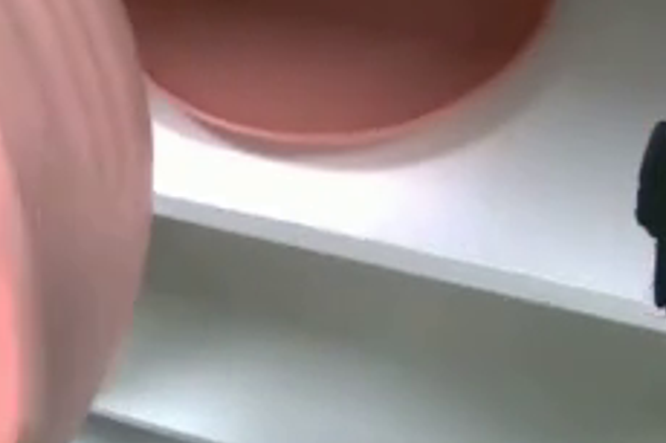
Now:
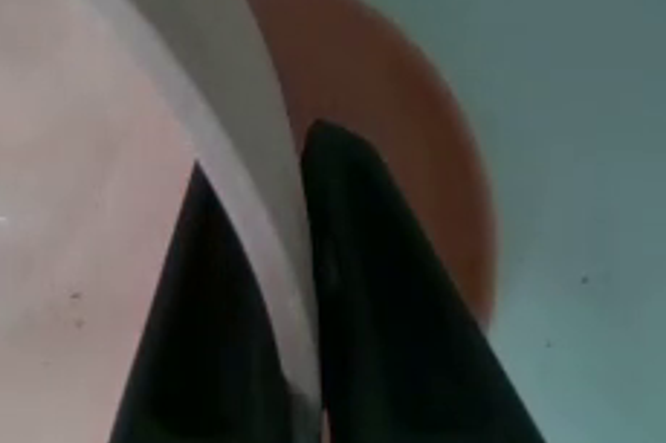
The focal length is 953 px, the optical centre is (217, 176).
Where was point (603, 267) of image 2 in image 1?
[602, 17]
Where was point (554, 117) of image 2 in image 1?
out of view
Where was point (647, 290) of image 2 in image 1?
[620, 30]
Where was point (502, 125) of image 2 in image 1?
out of view
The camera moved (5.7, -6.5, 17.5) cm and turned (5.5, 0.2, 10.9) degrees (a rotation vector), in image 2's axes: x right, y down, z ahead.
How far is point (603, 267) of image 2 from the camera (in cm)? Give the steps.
In image 1: (602, 17)
Lens distortion: small
Without the rotation = (602, 17) rotated by (-5.5, -0.2, -10.9) degrees = (565, 41)
Shift in y = 41 − 267 = -226 px
Pixels from centre = 41 − 176 = -135 px
Depth = (focal length × move down − pixels from centre × move ahead) ÷ shift = (953 × (-6.5) − (-135) × 17.5) ÷ (-226) = (-6194.5 − (-2362.5)) ÷ (-226) = -3832 ÷ (-226) = 17.0 cm
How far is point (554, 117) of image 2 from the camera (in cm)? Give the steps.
In image 1: out of view, so can't triangulate
Depth by eye ≈ 18.9 cm
